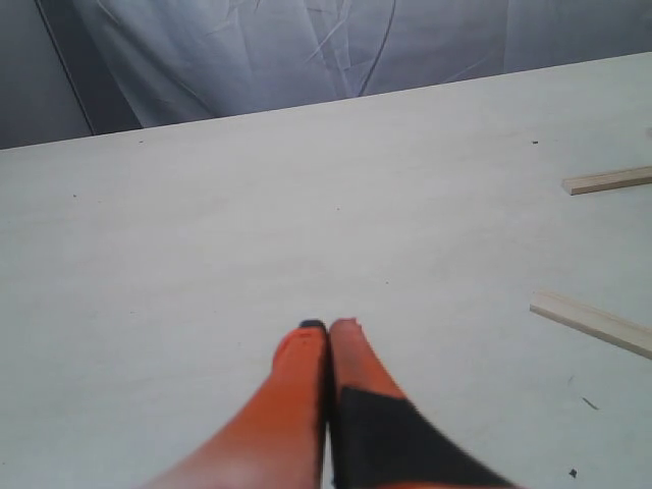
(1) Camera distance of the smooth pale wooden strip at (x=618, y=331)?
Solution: That's 12.5in.
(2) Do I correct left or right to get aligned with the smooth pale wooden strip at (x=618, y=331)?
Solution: Right, that's it.
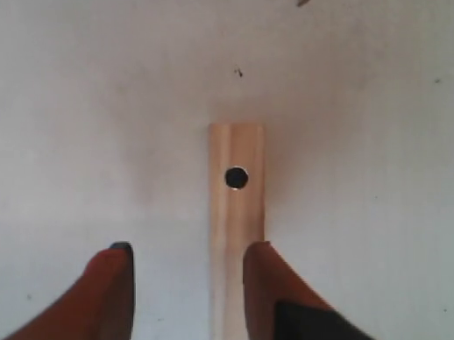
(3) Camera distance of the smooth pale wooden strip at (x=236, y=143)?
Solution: That's 5.3in.
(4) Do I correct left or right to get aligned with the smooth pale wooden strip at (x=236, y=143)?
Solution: Right, that's it.
